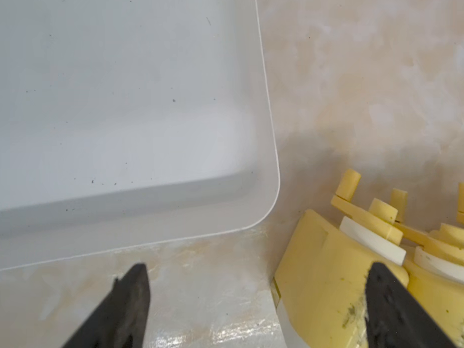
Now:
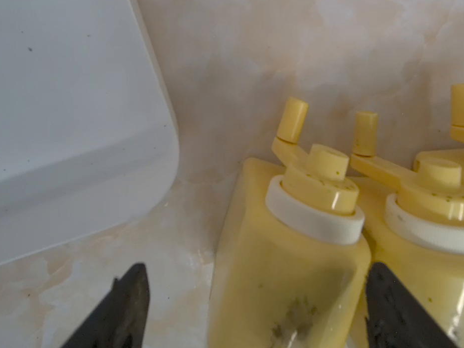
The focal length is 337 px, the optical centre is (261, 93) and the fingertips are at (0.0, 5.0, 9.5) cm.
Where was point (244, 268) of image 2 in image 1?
[328, 268]
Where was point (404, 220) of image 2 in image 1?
[430, 259]
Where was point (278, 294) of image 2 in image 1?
[354, 285]
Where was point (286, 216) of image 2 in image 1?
[358, 236]
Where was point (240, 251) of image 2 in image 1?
[324, 257]
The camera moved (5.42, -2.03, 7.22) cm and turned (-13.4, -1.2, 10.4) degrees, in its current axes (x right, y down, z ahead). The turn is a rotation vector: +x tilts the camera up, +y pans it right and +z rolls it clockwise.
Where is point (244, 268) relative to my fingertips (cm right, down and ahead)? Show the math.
Match in image 1: (328, 268)
Lens distortion: small
Corrected for the turn = (328, 268) rotated by (13.4, 1.2, -10.4) degrees = (351, 164)
Shift in x = 351 - 244 = 107 px
Pixels from centre = 351 - 261 = 90 px
Depth = (focal length * move right - pixels from centre * move ahead) / shift = (337 * 5.42 - 90 * 7.22) / 107 = (1826.54 - 649.8) / 107 = 1176.74 / 107 = 11.0 cm
Right of the camera ≈ -0.5 cm
Down from the camera ≈ 5.4 cm
Offset = (right, down, depth) - fingertips = (-0.5, 5.4, 11.0) - (0.0, 5.0, 9.5) = (-0.5, 0.4, 1.5) cm
Between the fingers? maybe
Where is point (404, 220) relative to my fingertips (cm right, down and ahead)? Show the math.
Match in image 1: (430, 259)
Lens distortion: small, but non-square pixels can throw off triangulation
Depth by eye ≈ 11.9 cm
Right of the camera ≈ 5.1 cm
Down from the camera ≈ 4.2 cm
Offset = (right, down, depth) - fingertips = (5.1, 4.2, 11.9) - (0.0, 5.0, 9.5) = (5.1, -0.8, 2.4) cm
Between the fingers? no
